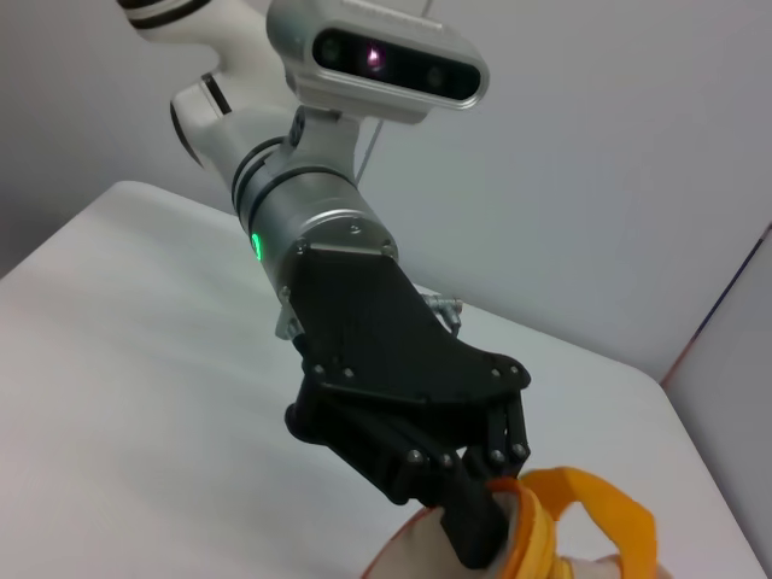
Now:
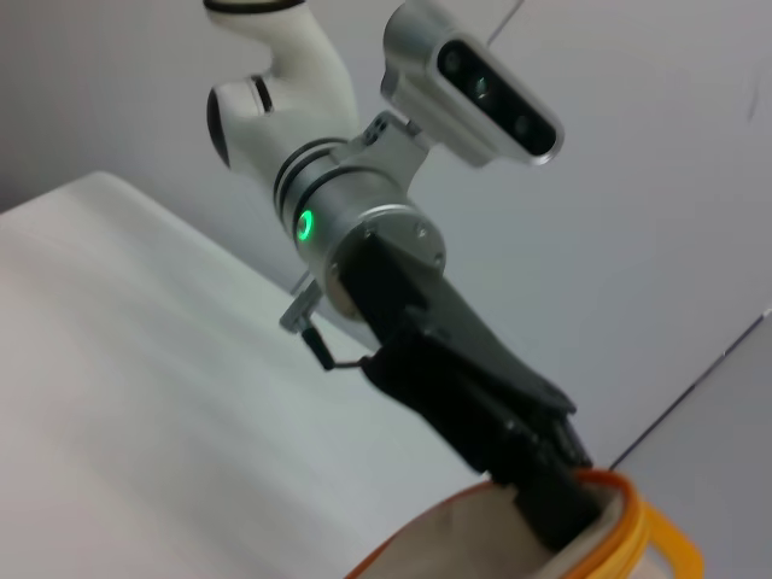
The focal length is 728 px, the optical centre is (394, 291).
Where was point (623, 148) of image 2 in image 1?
[627, 19]
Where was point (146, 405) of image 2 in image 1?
[187, 405]
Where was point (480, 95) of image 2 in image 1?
[375, 68]
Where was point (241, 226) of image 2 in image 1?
hidden
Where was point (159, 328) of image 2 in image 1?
[194, 325]
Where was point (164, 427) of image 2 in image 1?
[206, 421]
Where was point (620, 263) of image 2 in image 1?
[652, 140]
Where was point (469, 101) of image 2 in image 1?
[363, 79]
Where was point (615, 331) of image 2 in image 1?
[662, 209]
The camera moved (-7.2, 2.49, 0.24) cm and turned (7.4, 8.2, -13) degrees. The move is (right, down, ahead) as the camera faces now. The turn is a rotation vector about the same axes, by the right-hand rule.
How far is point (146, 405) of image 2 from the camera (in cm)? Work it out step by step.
Same point in image 1: (187, 405)
Lens distortion: small
Without the rotation = (187, 405) rotated by (-7.4, -8.2, 13) degrees = (29, 446)
Shift in x = 29 − 146 = -117 px
Pixels from centre = 29 − 394 = -365 px
Depth = (focal length × move right − pixels from centre × move ahead) / shift = (728 × (-7.2) − (-365) × 0.24) / (-117) = (-5241.6 − (-87.6)) / (-117) = -5154 / (-117) = 44.1 cm
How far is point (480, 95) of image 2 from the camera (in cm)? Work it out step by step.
Same point in image 1: (375, 68)
Lens distortion: small
Without the rotation = (375, 68) rotated by (-7.4, -8.2, 13) degrees = (312, 155)
Shift in x = 312 − 480 = -168 px
Pixels from centre = 312 − 394 = -82 px
Depth = (focal length × move right − pixels from centre × move ahead) / shift = (728 × (-7.2) − (-82) × 0.24) / (-168) = (-5241.6 − (-19.68)) / (-168) = -5221.92 / (-168) = 31.1 cm
